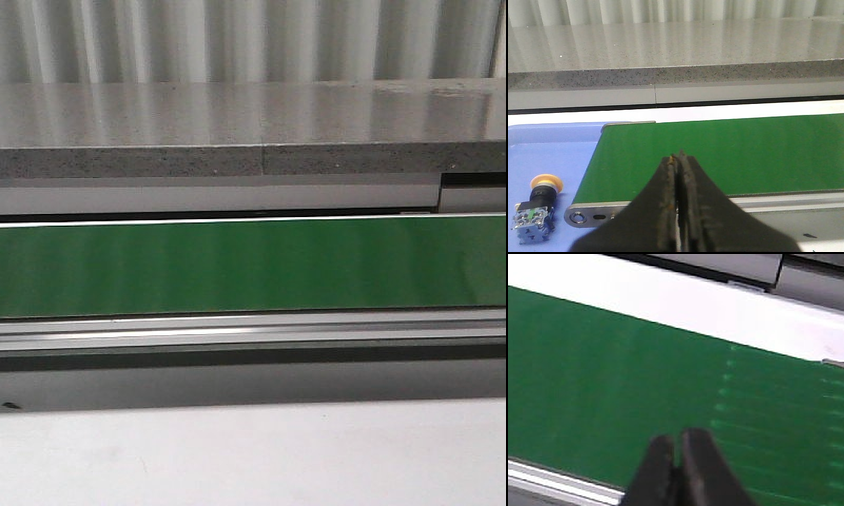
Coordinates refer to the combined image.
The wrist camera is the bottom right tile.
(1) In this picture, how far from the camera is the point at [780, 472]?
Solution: 34.4 cm
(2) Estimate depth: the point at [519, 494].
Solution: 33.7 cm
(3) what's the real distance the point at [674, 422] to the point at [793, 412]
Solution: 7.7 cm
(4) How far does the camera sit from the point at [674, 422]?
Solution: 36.1 cm
